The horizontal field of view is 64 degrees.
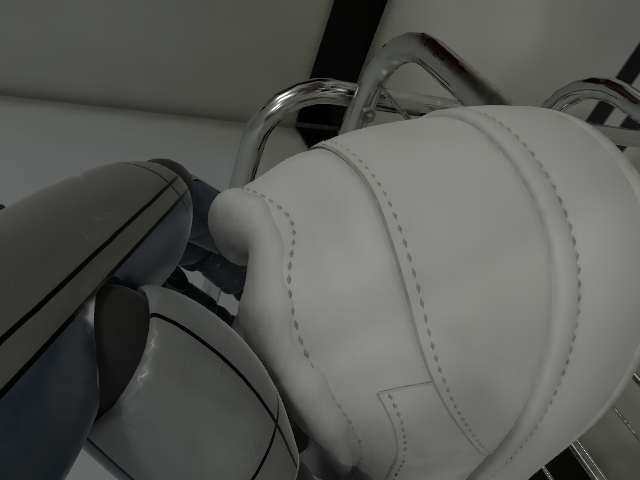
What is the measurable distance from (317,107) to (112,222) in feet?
3.212

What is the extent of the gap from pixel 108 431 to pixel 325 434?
47 mm

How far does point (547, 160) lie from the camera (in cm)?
11.1

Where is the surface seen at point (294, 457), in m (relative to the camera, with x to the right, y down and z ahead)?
(-0.005, 0.040, 0.096)

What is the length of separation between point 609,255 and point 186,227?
3.54 inches

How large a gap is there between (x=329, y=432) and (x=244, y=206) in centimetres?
5.1

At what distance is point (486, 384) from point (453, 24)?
2.567 feet

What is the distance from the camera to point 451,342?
0.100m

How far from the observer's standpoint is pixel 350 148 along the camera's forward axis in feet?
0.386

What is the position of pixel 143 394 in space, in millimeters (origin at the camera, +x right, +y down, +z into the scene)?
(-26, 23, 76)

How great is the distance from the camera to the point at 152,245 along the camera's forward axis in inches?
3.82

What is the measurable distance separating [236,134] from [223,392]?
0.915 metres

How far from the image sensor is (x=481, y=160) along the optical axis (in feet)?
0.361

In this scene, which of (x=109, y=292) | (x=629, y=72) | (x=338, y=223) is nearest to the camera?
(x=109, y=292)

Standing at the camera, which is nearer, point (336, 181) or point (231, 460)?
point (231, 460)

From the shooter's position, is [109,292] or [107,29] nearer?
[109,292]

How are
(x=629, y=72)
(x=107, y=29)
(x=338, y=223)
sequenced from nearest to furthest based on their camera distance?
1. (x=338, y=223)
2. (x=629, y=72)
3. (x=107, y=29)

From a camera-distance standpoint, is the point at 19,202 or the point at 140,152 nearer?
the point at 19,202

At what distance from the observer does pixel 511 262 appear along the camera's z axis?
0.335 feet

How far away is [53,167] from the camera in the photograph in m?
0.718

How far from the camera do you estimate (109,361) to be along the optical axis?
75 mm

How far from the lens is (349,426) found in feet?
0.362

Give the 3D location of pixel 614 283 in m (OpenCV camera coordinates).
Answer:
(0.062, 0.009, 0.109)
